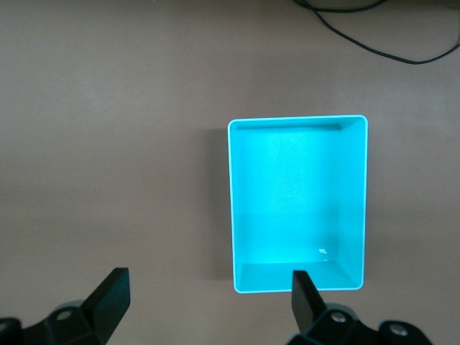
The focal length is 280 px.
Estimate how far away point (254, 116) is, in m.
0.57
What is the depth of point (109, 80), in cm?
56.1
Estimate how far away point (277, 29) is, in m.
0.55
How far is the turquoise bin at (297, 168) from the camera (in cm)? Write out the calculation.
Physical size ≈ 25.8 cm
Edge pixels: (232, 206), (364, 201)
Size in pixels = sqrt((364 - 232)^2 + (206 - 201)^2) = 132 px
Distance = focal length * physical size / size in pixels = 280 * 25.8 / 132 = 54.7 cm
